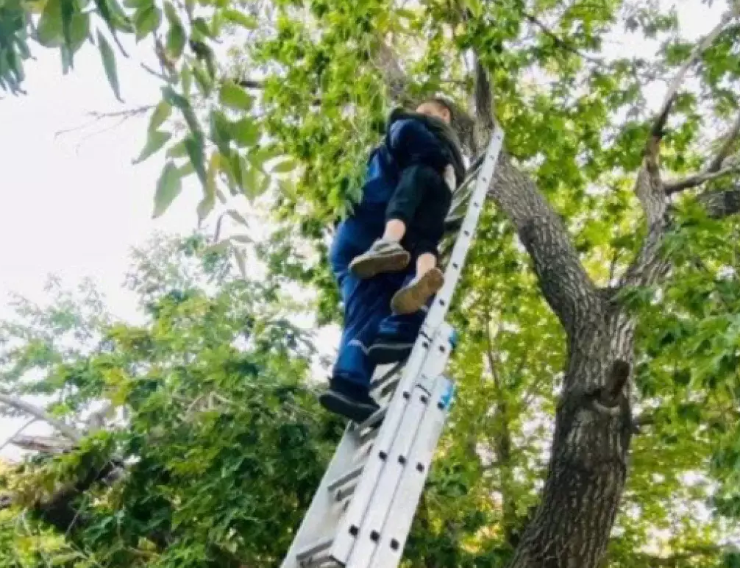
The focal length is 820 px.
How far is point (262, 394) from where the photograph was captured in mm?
4226

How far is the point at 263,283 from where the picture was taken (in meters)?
6.01

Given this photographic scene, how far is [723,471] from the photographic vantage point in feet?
9.97

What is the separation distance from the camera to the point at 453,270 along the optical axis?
10.3ft

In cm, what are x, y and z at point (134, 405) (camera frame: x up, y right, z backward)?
(-66, -129, -443)

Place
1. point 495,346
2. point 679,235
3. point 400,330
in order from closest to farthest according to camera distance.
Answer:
1. point 400,330
2. point 679,235
3. point 495,346

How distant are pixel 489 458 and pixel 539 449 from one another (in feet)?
1.79

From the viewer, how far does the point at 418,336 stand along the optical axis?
9.07 feet

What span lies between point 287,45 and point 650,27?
2.74m

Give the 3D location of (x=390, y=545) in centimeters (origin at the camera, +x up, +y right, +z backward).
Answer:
(-61, 5, -191)

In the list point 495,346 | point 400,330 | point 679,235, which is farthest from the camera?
point 495,346

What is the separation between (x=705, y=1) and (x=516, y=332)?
11.3ft

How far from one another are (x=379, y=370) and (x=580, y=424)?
136 centimetres

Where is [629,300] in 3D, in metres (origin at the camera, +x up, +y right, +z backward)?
(-0.09, 1.33, -4.22)

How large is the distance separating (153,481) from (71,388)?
1636 mm

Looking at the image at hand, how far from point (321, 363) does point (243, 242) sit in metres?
3.40

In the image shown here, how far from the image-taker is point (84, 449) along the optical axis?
4.33 meters

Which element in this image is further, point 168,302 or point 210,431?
point 168,302

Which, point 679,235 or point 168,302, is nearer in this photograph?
point 679,235

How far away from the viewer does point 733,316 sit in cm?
296

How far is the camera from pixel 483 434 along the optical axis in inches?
306

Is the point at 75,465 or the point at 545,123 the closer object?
the point at 75,465

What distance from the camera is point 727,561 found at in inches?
185
